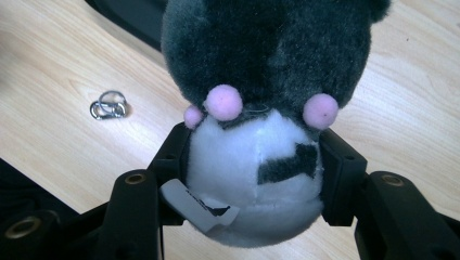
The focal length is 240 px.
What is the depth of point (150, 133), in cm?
29.0
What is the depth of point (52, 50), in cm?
30.3
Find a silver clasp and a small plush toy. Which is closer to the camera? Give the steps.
Silver clasp: pixel (109, 104), depth ~ 28.8 cm
Small plush toy: pixel (260, 98), depth ~ 7.2 cm
Compare the depths: 7.2 < 28.8
Closer to the camera: small plush toy
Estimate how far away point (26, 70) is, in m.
0.31
